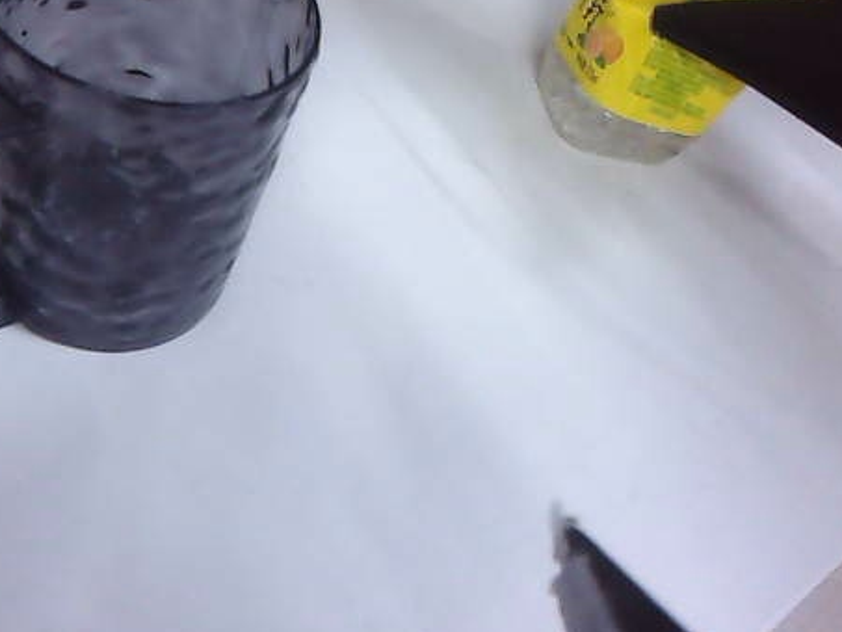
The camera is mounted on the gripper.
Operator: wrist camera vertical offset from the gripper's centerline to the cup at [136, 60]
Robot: Up by 0.5 inches
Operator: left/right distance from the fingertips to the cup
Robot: Left by 1.5 inches
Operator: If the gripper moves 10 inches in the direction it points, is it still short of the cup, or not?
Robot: No
